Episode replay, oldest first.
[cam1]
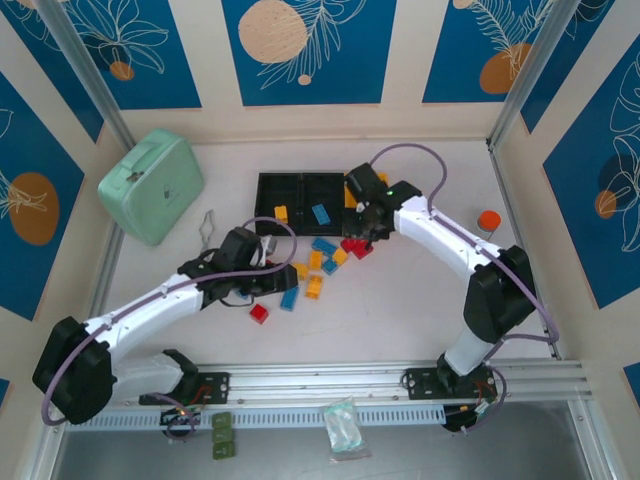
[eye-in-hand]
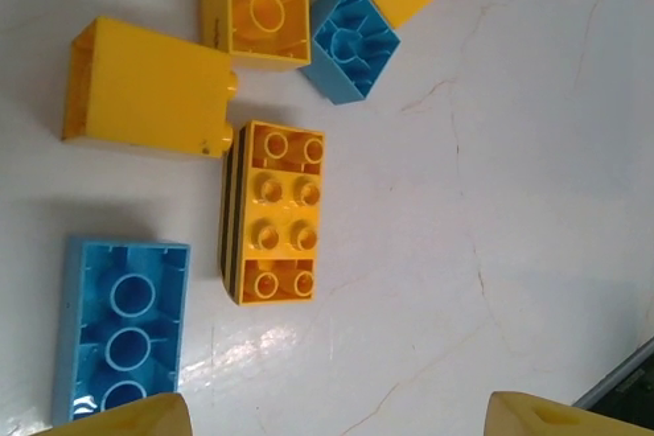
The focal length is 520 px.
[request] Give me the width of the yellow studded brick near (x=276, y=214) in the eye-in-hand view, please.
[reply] 3.6 centimeters.
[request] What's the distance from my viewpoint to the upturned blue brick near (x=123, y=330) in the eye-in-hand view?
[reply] 15.2 centimeters.
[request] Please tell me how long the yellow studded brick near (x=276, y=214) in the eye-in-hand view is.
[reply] 6.3 centimeters.
